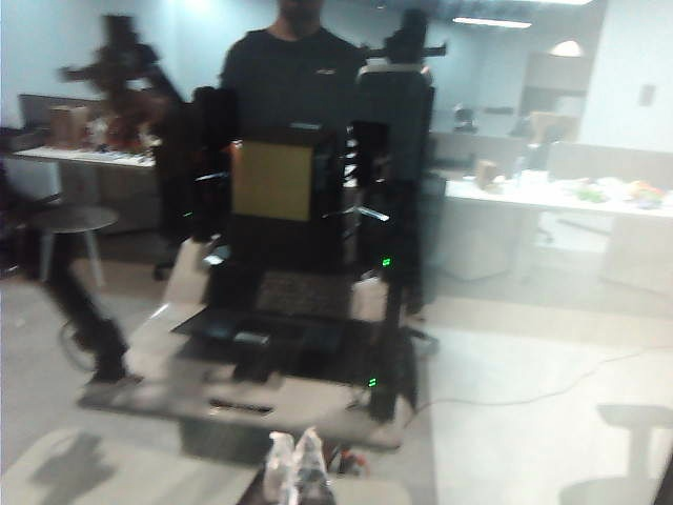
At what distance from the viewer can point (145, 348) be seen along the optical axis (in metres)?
1.19

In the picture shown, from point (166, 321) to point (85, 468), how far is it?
49.0cm

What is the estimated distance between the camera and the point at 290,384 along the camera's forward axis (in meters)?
1.11

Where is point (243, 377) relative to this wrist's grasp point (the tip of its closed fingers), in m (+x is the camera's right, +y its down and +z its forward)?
(-0.224, 0.259, 1.028)

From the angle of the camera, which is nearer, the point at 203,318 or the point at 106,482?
the point at 106,482

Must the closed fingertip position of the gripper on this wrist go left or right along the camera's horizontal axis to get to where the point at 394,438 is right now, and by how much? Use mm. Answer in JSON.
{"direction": "right", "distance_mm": 116}

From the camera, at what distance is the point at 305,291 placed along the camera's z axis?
140.7 centimetres

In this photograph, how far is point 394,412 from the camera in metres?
1.03

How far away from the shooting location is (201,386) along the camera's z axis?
1.08m

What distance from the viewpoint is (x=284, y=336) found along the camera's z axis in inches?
47.52

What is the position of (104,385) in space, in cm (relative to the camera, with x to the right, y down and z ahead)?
(-52.6, 29.8, 106.2)

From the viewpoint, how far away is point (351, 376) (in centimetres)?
114.1

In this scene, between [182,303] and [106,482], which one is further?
[182,303]

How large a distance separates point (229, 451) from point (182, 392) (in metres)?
0.19

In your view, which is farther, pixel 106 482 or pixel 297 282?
pixel 297 282

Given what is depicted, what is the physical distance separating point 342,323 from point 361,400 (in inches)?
11.49

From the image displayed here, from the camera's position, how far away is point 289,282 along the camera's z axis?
1.42 metres

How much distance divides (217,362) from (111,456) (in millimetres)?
312

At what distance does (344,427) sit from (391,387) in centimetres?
13.4

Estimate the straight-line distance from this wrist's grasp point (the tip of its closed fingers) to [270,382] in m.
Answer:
1.07

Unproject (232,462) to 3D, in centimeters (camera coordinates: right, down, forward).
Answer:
(-21.0, 40.5, 92.0)

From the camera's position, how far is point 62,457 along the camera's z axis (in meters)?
0.90

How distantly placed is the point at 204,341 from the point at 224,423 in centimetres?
28.1

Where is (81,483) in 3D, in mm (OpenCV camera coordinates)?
(-460, 410, 844)
